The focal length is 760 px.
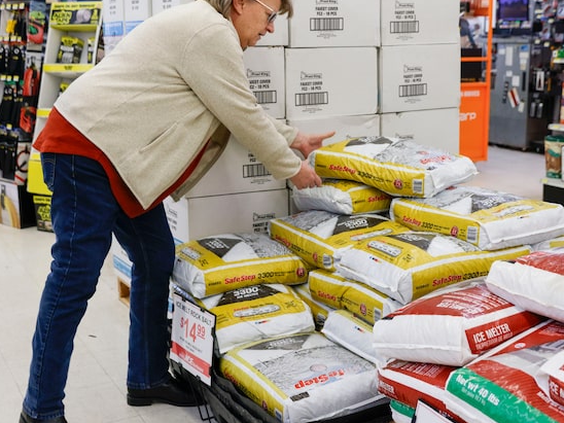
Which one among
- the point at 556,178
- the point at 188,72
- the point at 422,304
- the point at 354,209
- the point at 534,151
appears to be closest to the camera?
the point at 422,304

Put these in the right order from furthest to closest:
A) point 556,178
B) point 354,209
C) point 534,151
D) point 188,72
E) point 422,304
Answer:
point 534,151 → point 556,178 → point 354,209 → point 188,72 → point 422,304

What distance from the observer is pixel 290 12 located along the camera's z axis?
2.48 meters

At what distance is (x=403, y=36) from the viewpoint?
3.23 meters

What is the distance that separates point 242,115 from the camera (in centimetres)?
233

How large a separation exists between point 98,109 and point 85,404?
1.17m

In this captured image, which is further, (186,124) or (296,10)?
(296,10)

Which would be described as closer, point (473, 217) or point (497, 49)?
point (473, 217)

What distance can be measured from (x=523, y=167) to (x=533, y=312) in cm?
623

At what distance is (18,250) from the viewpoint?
5.05 meters

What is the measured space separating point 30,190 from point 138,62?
3.44m

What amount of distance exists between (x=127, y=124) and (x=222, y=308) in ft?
2.21

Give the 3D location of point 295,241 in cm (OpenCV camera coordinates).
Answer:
(5, 11, 280)

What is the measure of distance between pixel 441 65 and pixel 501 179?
12.9ft

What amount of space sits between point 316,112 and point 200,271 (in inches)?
35.4

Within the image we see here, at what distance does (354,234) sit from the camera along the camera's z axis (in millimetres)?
2662

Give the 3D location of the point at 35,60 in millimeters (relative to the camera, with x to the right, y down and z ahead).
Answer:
(-1751, -1079, 5518)

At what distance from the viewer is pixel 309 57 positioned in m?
3.02

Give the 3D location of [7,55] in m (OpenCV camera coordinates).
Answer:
(-2.04, -1.17, 5.80)

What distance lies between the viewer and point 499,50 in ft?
30.1

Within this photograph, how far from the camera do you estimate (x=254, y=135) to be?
2370 mm

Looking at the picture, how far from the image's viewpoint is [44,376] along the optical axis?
7.94 ft

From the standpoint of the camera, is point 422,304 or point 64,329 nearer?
point 422,304
